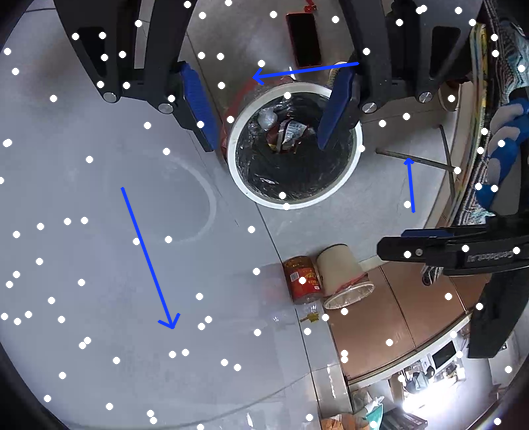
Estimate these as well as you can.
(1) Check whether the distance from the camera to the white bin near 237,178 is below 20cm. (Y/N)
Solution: N
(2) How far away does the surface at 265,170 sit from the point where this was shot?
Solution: 45.4cm
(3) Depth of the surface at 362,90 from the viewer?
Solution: 6.6cm
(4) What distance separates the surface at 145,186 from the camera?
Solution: 13.4cm
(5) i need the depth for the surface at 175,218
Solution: 16.5cm
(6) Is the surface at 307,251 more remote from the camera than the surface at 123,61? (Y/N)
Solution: Y
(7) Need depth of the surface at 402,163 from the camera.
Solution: 73.4cm
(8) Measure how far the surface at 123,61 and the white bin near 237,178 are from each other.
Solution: 31.0cm
